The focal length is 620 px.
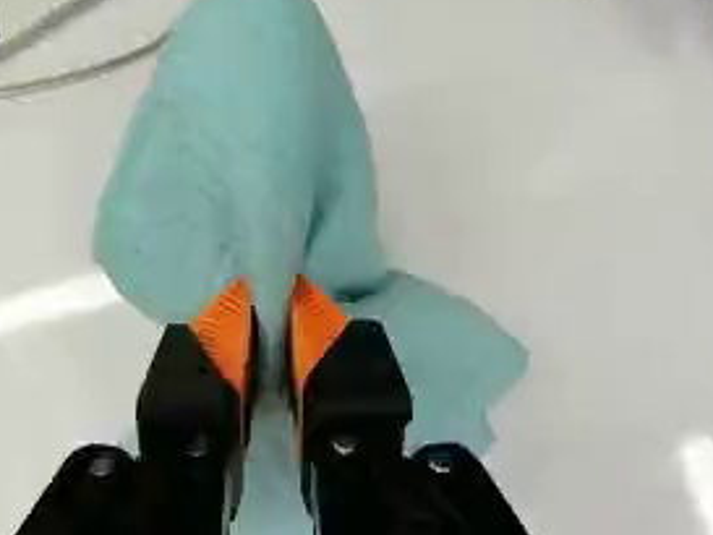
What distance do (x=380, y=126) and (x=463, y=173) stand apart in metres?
0.054

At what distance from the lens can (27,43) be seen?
35.9 cm

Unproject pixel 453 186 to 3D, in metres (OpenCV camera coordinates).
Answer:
(0.052, -0.046, 0.355)

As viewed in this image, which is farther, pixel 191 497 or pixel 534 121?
pixel 534 121

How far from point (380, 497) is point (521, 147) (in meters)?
0.272

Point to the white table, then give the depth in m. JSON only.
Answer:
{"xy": [607, 249], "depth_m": 0.353}

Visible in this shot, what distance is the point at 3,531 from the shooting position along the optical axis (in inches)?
12.95

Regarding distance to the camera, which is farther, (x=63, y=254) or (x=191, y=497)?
(x=63, y=254)

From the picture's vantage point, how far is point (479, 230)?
35.3 centimetres

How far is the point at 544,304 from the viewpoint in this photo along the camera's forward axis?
13.77 inches

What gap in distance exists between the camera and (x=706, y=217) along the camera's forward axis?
355 mm

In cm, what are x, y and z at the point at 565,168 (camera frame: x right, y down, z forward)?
(11.2, -5.6, 35.7)

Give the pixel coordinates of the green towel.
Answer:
(241, 134)

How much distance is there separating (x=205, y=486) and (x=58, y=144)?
301mm

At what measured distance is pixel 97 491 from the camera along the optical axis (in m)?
0.117

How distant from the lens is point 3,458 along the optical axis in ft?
1.092

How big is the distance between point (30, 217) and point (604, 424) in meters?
0.333

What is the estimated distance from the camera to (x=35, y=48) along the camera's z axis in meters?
0.359
